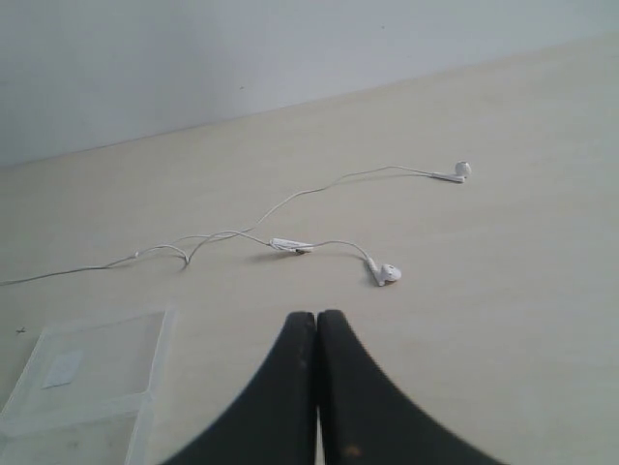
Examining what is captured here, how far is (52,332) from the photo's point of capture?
416 millimetres

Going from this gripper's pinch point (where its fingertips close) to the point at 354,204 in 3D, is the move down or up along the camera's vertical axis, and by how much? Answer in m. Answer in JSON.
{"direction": "up", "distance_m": 0.045}

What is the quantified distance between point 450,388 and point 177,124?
58.8 centimetres

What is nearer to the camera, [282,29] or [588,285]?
[588,285]

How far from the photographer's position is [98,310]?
42.7 centimetres

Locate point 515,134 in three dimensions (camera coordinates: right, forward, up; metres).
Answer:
(0.218, 0.504, 0.087)

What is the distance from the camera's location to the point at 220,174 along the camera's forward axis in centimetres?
58.7

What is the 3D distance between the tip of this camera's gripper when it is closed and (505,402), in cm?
20.4

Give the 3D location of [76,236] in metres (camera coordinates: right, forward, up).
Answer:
(-0.260, 0.540, -0.022)

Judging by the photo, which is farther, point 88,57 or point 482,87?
point 88,57

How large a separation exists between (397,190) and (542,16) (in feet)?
1.220

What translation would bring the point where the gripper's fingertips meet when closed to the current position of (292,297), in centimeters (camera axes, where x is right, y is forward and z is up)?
(-1.4, 26.3, -3.1)

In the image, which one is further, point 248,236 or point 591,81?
point 591,81

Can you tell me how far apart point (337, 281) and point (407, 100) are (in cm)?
34.2

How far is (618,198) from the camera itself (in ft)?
1.275

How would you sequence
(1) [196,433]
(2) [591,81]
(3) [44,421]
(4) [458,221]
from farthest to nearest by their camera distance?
(2) [591,81] → (4) [458,221] → (3) [44,421] → (1) [196,433]

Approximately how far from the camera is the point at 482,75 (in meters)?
0.647

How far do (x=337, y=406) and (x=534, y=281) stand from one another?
1.005ft

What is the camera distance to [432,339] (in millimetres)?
320

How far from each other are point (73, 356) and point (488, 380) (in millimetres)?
313

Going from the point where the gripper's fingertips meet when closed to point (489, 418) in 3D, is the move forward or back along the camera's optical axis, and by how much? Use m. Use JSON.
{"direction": "forward", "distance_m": 0.150}

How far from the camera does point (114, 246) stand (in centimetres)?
50.7

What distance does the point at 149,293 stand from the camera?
429 millimetres

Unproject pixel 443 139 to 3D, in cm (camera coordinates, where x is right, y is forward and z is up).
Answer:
(14.9, 52.9, 8.5)

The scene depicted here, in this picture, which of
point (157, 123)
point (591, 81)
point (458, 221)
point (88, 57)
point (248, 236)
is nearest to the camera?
point (458, 221)

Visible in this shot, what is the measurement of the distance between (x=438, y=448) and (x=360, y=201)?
0.410m

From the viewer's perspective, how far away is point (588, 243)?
35.8 cm
